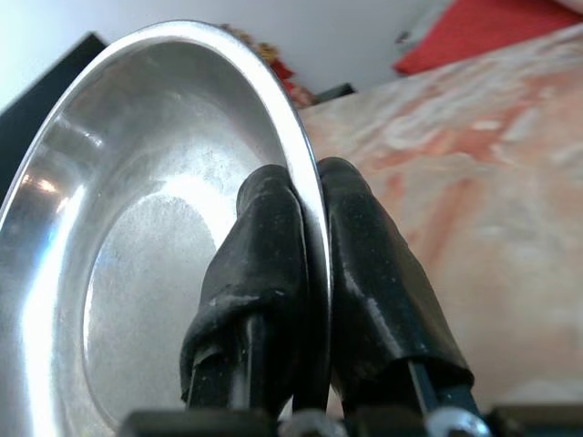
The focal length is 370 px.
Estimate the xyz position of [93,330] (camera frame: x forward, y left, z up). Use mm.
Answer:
(165, 90, -54)

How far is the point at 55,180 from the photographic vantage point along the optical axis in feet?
0.607

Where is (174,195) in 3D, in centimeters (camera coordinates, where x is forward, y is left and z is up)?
(15.1, 4.8, 0.7)

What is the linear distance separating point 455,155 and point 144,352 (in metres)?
0.287

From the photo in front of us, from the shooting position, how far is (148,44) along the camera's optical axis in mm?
131

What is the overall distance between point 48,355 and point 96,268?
0.149ft

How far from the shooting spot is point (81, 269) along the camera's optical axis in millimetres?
183

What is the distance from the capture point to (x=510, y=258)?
0.725 feet

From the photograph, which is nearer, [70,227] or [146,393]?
[146,393]

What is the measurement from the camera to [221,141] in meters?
0.135

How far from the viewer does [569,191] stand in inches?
8.87

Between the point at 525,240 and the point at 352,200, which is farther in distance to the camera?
the point at 525,240

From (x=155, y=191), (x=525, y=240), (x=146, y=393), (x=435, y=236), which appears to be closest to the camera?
(x=146, y=393)

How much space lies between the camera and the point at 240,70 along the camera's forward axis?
0.318ft

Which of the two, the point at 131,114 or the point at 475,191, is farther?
the point at 475,191

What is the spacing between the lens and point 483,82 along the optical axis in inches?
14.24

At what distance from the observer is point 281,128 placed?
0.083 m

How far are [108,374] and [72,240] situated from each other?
0.245ft

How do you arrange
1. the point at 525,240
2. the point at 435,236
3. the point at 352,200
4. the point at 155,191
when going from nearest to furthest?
the point at 352,200 → the point at 155,191 → the point at 525,240 → the point at 435,236

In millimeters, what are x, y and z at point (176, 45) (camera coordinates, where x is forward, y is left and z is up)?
(121, 38, 56)

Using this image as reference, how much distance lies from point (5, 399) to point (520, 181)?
31.9 cm

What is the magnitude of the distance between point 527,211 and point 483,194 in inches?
1.50

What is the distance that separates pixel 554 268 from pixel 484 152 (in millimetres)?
126
